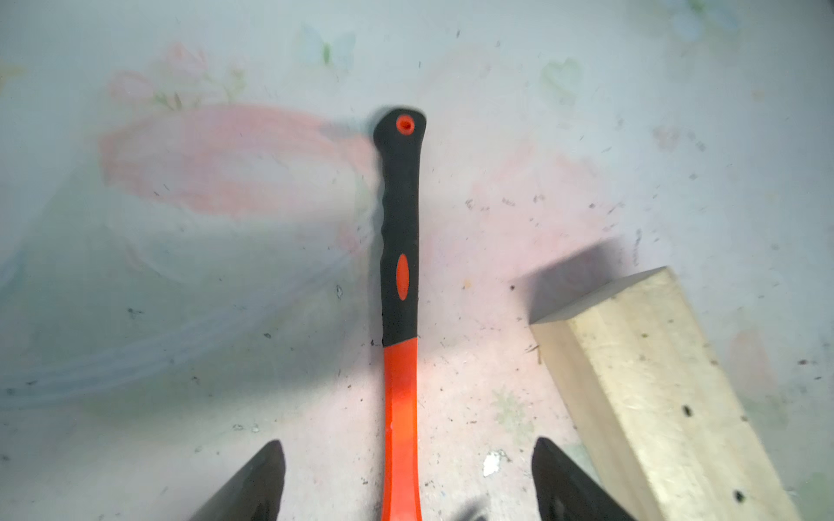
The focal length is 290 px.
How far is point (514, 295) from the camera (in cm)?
19.9
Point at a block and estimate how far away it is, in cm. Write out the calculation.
Pixel: (654, 406)
Edges: (592, 461), (732, 388)
Size in the image = sqrt((732 - 592)^2 + (461 - 388)^2) = 158 px
Real size: about 8.9 cm
Depth = focal length * real size / size in the image = 290 * 8.9 / 158 = 16.3 cm
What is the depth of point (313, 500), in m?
0.16
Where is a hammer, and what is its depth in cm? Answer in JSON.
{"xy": [400, 315], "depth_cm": 17.2}
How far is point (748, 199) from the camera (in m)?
0.25
